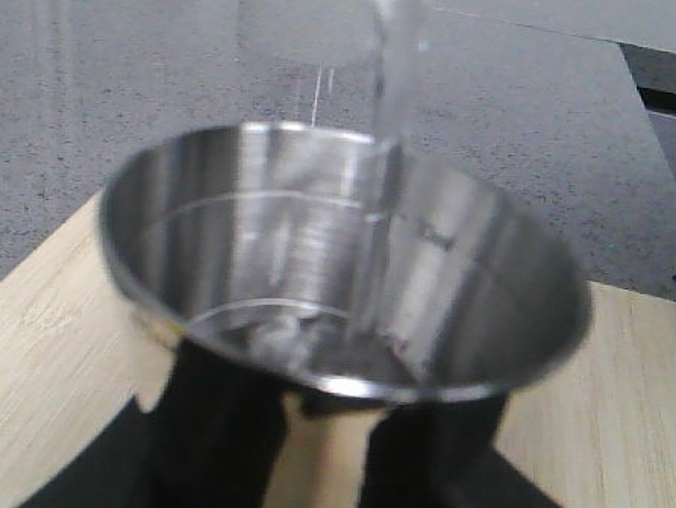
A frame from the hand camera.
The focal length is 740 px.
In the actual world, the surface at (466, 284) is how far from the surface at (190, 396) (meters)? 0.037 m
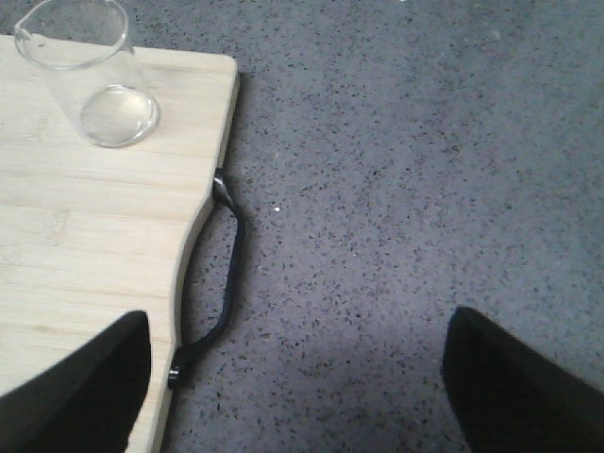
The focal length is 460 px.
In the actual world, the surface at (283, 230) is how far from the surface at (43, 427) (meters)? 0.184 m
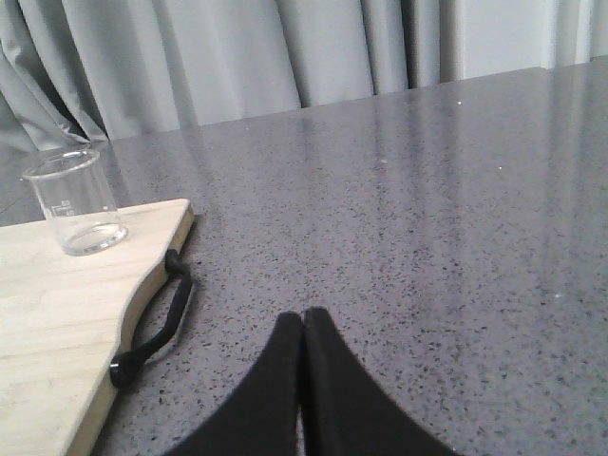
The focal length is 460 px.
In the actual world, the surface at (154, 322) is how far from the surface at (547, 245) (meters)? 0.233 m
